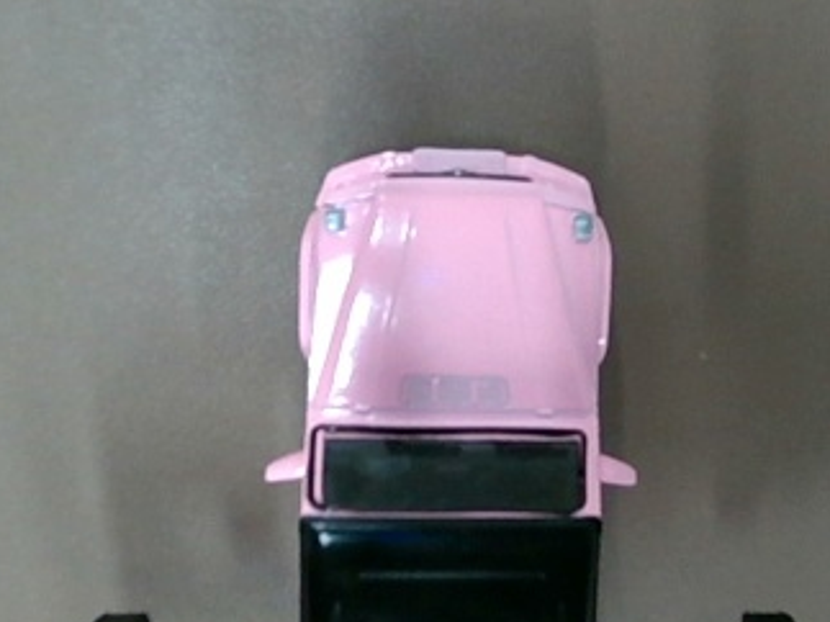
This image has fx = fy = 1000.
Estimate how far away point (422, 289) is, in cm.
15.7
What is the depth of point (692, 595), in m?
0.198
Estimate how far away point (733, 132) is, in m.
0.188
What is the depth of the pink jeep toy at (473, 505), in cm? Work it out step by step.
Actual size ~ 4.4 cm
Endpoints: (301, 505), (600, 505)
Apparent size = 600 - 301 = 299 px
Distance from the camera = focal length * actual size / apparent size = 1000 * 4.4 / 299 = 14.7 cm
